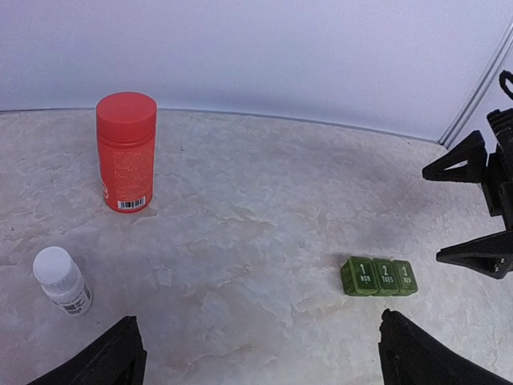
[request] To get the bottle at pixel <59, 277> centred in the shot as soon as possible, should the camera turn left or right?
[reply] Left.
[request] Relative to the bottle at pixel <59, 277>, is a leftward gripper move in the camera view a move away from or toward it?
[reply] Toward.
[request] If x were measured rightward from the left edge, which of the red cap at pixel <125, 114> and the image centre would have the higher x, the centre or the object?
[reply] The centre.
